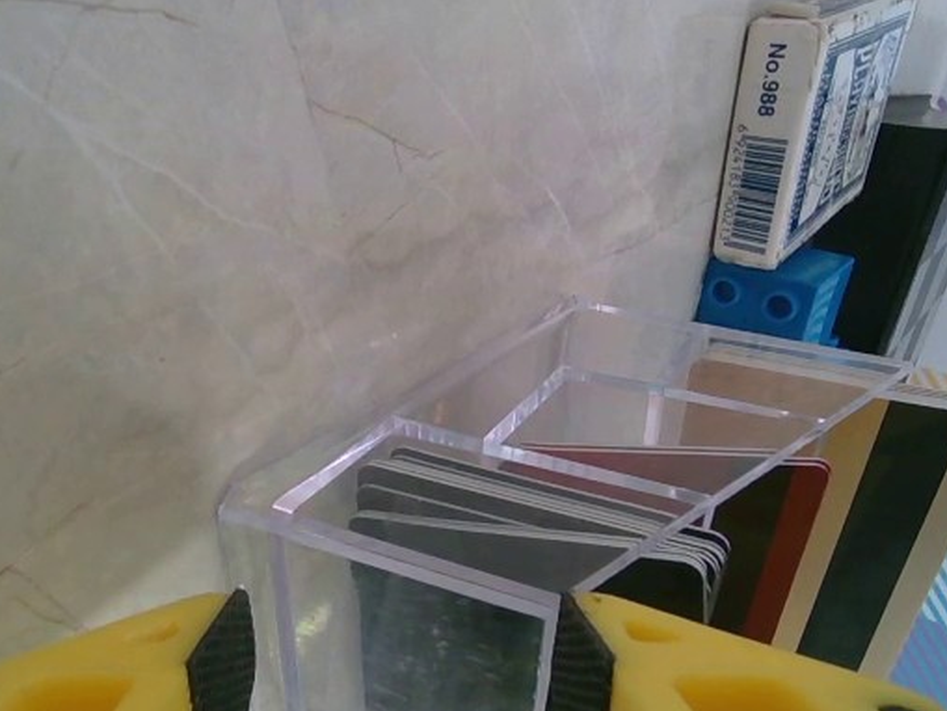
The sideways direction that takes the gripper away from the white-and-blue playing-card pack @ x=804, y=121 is left.
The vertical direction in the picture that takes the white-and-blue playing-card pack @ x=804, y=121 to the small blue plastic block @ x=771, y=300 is down.
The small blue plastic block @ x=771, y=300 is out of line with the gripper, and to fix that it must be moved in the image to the left.
